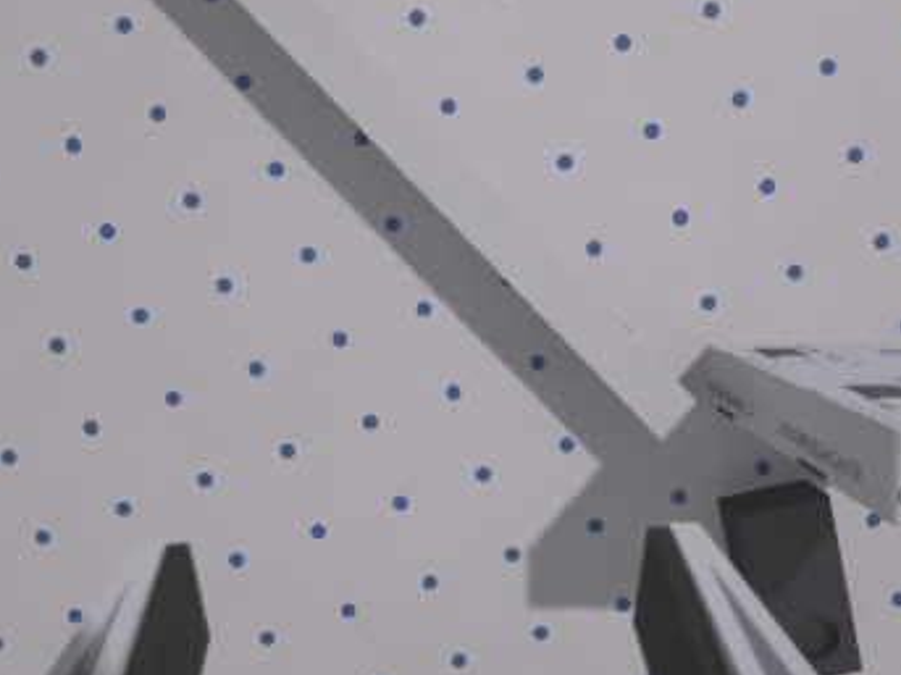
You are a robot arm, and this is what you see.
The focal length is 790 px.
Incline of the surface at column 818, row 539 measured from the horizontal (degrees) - 0°
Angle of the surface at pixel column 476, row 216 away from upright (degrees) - 90°
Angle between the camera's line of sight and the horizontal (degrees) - 81°
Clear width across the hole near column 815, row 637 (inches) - 0.6in
